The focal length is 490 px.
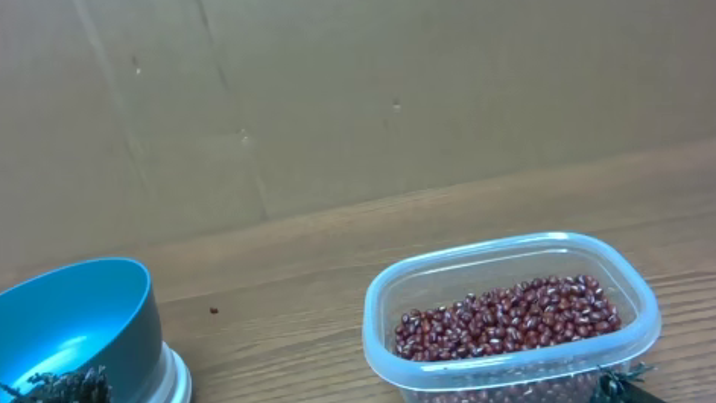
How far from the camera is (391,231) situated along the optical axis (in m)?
0.54

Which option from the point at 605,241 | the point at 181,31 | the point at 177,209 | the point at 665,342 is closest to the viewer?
the point at 665,342

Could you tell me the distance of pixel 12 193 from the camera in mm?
645

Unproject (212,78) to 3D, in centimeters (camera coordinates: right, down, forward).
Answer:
(-17.1, -14.4, 57.9)

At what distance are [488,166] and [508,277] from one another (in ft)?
0.96

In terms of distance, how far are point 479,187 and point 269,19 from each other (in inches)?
12.17

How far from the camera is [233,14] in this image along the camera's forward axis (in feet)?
1.81

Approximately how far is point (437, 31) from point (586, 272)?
0.33 meters

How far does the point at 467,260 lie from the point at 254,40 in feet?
1.21

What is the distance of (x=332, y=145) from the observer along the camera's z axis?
0.61 metres

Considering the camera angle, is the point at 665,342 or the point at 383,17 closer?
the point at 665,342

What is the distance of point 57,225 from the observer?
66.2 centimetres

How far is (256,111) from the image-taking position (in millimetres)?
593

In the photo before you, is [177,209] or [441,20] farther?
[177,209]

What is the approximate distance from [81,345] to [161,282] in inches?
6.85

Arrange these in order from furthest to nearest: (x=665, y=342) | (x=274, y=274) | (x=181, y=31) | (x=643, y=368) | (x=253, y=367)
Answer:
1. (x=181, y=31)
2. (x=274, y=274)
3. (x=253, y=367)
4. (x=665, y=342)
5. (x=643, y=368)

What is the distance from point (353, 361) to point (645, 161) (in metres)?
0.41

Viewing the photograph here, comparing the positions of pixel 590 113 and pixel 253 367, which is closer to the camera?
pixel 253 367

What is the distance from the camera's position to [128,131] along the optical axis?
1.992 feet

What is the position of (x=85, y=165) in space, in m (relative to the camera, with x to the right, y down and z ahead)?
(-0.349, -0.047, 0.626)

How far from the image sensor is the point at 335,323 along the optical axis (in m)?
0.41

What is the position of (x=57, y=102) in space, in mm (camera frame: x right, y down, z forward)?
(-367, -120, 596)

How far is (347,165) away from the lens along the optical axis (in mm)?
615
